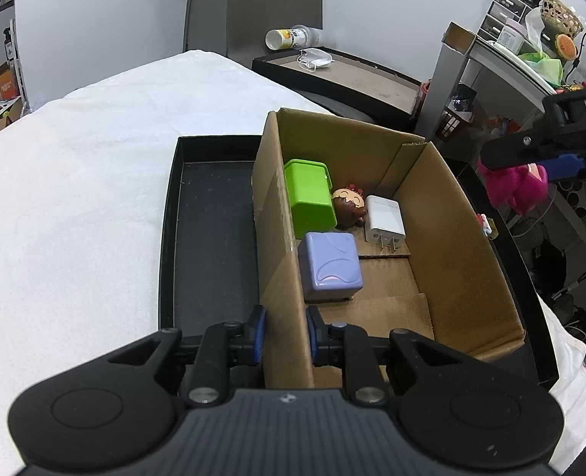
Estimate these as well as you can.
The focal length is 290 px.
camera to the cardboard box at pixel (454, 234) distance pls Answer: 20.7 centimeters
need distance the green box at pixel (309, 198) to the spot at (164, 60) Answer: 52.0 centimeters
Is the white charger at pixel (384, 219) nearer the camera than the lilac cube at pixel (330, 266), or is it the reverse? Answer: the lilac cube
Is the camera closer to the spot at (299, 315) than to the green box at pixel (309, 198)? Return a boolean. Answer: true
